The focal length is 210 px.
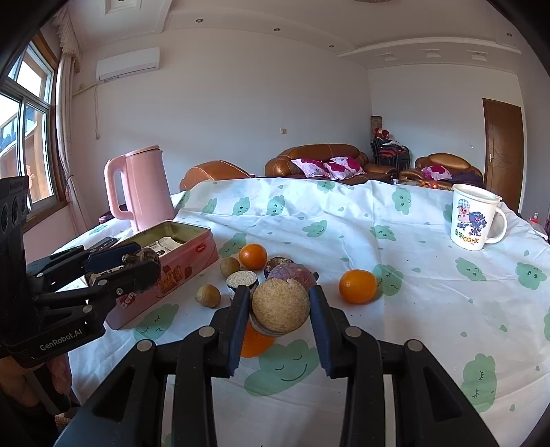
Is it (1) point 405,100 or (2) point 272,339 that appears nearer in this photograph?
(2) point 272,339

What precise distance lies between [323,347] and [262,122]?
304.2 centimetres

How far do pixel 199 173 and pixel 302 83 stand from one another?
2.545 m

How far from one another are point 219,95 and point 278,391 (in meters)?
2.912

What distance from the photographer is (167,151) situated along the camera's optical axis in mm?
2083

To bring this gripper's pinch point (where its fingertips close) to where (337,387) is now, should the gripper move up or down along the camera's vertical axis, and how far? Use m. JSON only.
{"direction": "down", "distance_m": 0.073}

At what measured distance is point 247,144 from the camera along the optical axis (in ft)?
8.582

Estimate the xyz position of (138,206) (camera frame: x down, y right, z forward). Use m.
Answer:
(-0.080, -0.362, 0.459)

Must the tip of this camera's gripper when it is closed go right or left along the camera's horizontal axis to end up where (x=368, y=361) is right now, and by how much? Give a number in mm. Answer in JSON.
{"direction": "right", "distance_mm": 30}

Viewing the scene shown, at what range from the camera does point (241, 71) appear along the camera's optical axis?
2.198 metres

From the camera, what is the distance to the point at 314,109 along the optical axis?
118.54 inches

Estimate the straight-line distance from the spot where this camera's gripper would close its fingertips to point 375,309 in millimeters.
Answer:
117

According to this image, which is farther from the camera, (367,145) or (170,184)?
(367,145)

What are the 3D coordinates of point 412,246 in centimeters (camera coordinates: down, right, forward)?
(1.5, 21.2, 28.4)

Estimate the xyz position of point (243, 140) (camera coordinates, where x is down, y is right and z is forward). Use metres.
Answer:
(-1.282, -0.456, 2.566)

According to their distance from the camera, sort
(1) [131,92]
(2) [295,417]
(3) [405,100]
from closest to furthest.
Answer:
(2) [295,417] → (1) [131,92] → (3) [405,100]

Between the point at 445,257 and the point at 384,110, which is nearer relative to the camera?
the point at 445,257

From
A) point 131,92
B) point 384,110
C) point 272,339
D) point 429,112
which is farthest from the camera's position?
point 384,110

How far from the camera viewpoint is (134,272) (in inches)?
4.78

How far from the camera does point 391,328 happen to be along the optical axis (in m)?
0.159

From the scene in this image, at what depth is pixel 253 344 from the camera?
0.143 m

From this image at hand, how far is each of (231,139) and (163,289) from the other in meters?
2.644

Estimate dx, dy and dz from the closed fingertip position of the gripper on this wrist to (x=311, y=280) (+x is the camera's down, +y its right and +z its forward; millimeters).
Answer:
(3, 29, 55)

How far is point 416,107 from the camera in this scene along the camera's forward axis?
2907 millimetres

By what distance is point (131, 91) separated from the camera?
155.2cm

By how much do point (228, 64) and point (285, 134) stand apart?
1.374m

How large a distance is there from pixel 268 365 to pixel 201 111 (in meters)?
2.747
